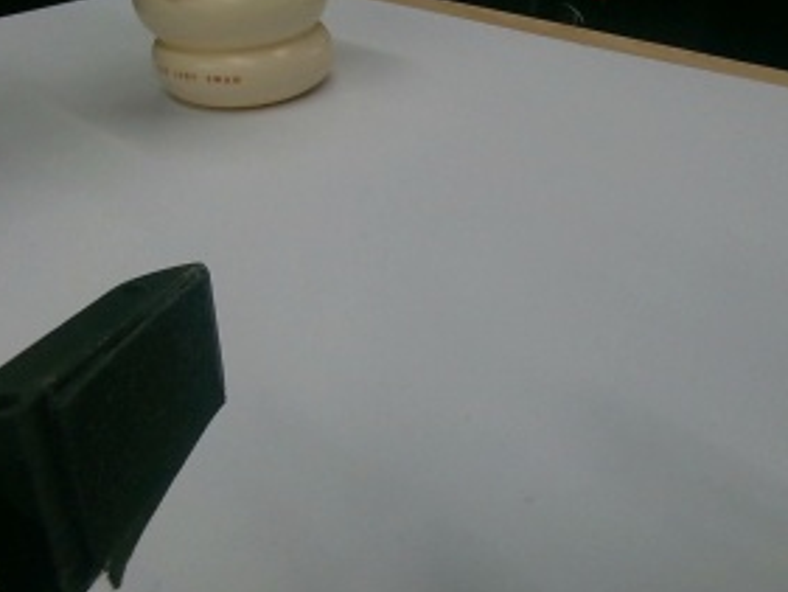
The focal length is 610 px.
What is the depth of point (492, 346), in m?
0.194
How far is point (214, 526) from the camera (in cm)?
14.6
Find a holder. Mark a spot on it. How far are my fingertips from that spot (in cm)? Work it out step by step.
Where the fingertips would meet: at (515, 304), depth ≈ 11.2 cm
Holder: at (239, 21), depth ≈ 30.6 cm
Ahead = object depth - fingertip depth = 30.6 - 11.2 = 19.4 cm
Right of the fingertips ≈ -12.3 cm
Down from the fingertips ≈ -13.2 cm
Distance = √(ahead² + right² + down²) = √(19.4² + (-12.3)² + (-13.2)²) = 26.5 cm
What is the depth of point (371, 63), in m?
0.395
